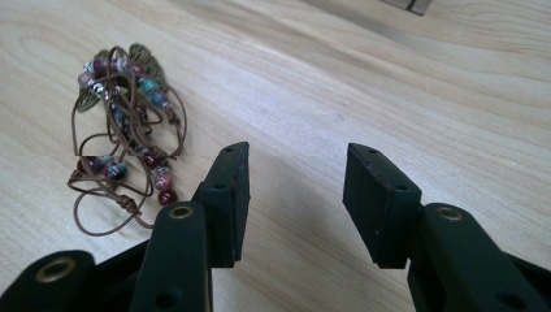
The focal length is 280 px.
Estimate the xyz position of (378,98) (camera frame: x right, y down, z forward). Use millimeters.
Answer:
(53, -30, 145)

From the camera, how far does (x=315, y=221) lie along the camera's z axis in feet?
0.406

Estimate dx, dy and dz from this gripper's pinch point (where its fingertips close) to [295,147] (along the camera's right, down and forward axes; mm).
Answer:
(1, -10, 23)

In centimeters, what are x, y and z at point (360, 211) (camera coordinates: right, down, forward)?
(2.6, 1.7, 8.6)

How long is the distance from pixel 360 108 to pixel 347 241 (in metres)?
0.065

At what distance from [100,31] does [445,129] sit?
19.4 centimetres

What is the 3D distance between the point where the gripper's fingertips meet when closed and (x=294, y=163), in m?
0.021

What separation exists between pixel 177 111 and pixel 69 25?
0.089 m

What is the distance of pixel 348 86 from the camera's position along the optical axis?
147 mm

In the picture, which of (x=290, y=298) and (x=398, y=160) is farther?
(x=398, y=160)

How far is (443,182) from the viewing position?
13.0 cm

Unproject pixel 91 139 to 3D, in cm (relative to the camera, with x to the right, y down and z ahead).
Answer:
(-9.0, -0.8, 13.7)

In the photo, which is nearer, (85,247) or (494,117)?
(85,247)

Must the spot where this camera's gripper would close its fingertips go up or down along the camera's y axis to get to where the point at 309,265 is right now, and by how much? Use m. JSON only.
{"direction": "down", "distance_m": 0.039}

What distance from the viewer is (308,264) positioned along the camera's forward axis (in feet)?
0.386

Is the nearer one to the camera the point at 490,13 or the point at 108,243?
the point at 108,243

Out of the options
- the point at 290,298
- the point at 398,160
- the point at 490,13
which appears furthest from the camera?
the point at 490,13

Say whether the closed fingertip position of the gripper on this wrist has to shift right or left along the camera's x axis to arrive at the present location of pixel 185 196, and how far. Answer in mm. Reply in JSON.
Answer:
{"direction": "left", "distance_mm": 49}

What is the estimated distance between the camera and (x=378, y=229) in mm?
75

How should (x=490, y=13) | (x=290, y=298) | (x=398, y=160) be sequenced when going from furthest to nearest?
1. (x=490, y=13)
2. (x=398, y=160)
3. (x=290, y=298)

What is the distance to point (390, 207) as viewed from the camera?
0.071 m

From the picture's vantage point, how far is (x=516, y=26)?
0.160 metres

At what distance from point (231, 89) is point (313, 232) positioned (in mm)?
82

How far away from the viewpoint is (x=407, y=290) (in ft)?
0.374

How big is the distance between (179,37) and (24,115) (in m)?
0.089

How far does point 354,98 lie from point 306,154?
0.131 ft

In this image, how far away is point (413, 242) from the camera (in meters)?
0.071
